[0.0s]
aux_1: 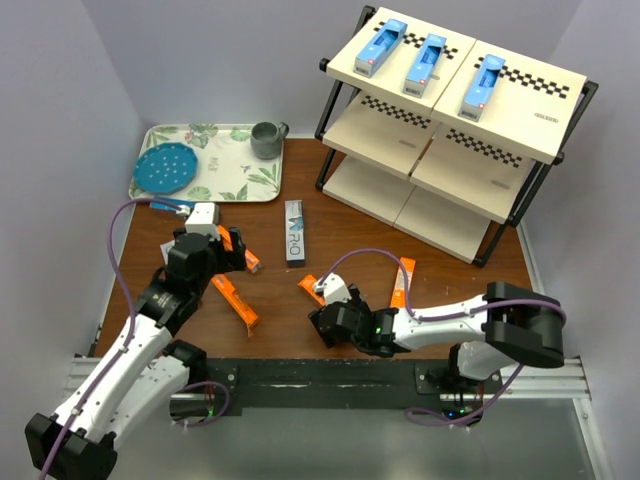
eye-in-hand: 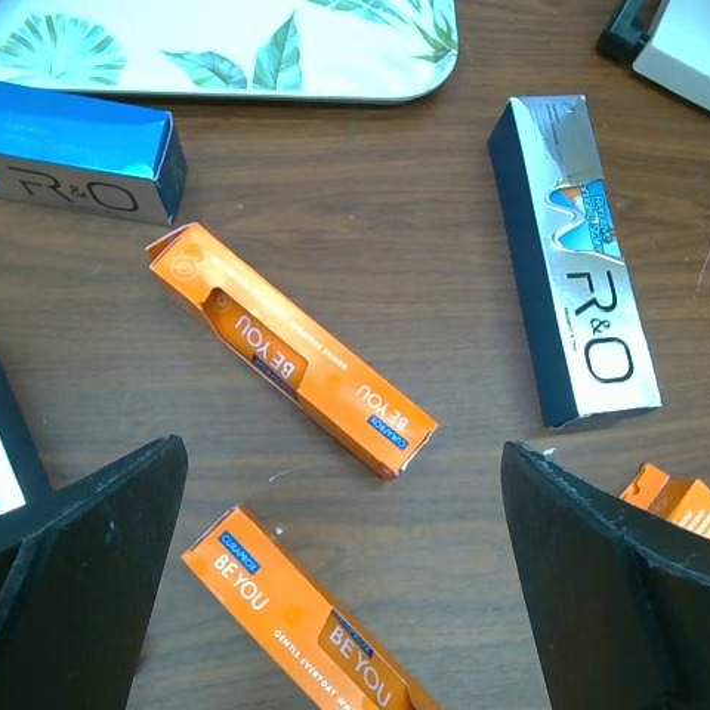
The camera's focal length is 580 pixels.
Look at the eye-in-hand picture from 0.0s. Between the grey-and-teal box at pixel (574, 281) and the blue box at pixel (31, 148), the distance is 280 mm.
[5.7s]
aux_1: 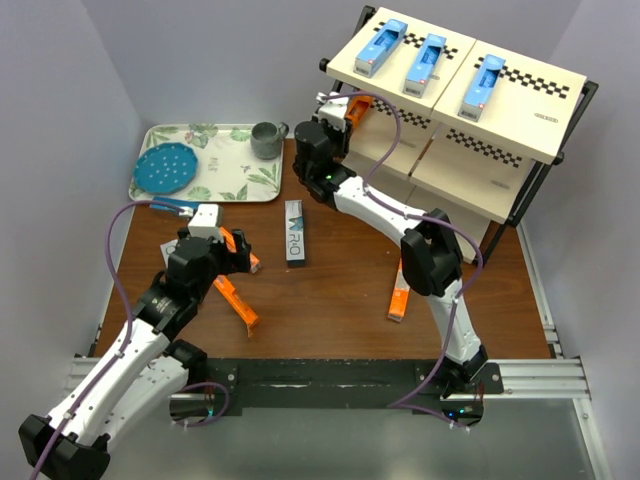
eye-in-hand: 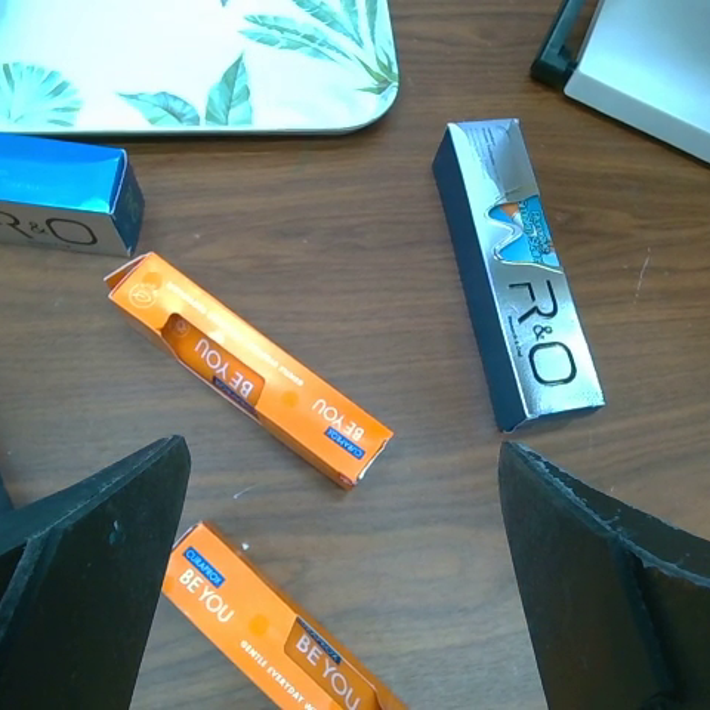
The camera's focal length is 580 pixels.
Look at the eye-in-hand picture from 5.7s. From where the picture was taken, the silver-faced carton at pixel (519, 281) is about 323 mm away.
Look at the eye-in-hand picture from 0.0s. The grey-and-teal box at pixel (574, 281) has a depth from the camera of 303 mm.
